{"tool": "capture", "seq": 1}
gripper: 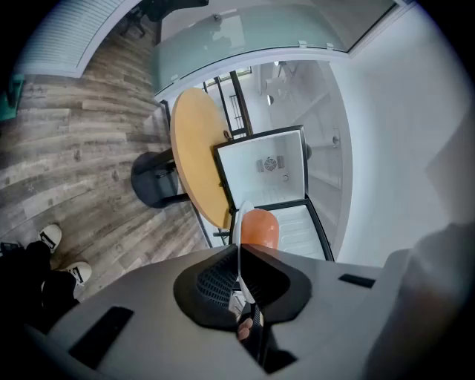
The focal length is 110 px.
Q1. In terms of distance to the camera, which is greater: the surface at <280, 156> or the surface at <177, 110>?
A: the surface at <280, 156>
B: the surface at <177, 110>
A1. A: the surface at <280, 156>

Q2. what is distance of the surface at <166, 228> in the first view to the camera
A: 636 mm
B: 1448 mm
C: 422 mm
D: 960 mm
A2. D: 960 mm

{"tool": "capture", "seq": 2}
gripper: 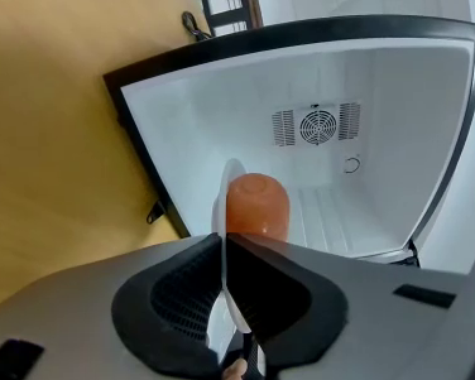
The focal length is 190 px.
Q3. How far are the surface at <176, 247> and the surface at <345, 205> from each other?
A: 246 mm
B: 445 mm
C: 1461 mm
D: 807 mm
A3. B: 445 mm

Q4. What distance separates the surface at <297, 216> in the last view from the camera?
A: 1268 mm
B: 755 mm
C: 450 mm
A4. C: 450 mm

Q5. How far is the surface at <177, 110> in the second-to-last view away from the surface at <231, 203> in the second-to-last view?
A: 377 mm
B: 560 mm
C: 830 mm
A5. B: 560 mm

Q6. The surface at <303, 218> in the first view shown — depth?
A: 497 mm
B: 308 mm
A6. A: 497 mm

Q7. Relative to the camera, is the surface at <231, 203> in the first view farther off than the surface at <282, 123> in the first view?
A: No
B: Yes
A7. A: No

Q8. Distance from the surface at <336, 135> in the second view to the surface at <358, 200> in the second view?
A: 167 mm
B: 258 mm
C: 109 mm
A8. A: 167 mm

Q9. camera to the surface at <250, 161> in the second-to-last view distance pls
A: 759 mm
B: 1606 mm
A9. A: 759 mm

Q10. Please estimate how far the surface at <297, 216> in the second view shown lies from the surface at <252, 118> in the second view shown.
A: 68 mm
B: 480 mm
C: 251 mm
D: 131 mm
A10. C: 251 mm

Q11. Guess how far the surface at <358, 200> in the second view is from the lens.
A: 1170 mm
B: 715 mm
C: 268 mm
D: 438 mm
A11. D: 438 mm

